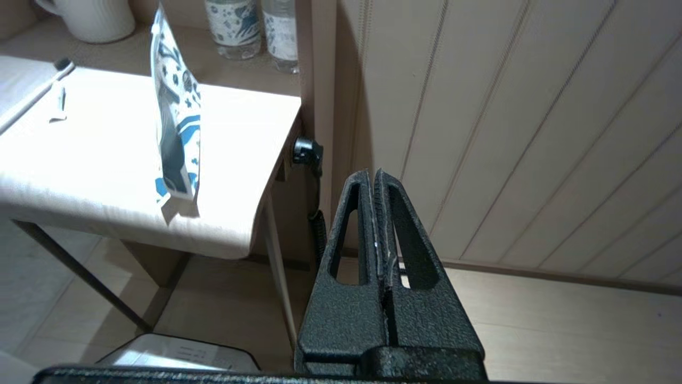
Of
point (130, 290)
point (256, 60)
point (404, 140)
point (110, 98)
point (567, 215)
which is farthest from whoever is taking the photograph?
point (130, 290)

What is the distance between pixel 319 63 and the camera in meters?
0.452

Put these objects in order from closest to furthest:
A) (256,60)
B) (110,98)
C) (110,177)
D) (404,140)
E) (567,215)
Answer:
(110,177) < (110,98) < (256,60) < (404,140) < (567,215)

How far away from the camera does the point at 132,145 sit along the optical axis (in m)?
0.393

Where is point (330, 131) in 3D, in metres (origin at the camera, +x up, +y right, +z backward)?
(0.107, -0.023, -0.598)

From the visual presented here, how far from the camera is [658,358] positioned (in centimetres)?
97.9

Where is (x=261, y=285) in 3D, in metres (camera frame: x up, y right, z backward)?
(-0.295, -0.264, -1.097)

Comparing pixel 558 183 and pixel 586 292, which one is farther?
pixel 586 292

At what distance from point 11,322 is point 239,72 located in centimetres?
112.0

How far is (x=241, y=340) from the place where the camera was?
3.272 feet

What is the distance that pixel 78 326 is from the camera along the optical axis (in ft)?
3.286

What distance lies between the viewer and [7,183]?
1.192 ft

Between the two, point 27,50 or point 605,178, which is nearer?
point 27,50

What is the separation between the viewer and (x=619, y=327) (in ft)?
3.368

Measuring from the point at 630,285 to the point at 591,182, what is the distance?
0.559 meters

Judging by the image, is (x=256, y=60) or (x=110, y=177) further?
(x=256, y=60)

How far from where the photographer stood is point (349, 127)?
649 mm

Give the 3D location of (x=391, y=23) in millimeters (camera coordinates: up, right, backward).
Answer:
(247, 69, -495)

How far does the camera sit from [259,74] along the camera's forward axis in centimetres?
50.0

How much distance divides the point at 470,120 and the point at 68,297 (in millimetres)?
1256

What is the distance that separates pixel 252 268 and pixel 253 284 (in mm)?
56

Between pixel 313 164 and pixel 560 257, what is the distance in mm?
822

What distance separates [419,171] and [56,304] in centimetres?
115.8
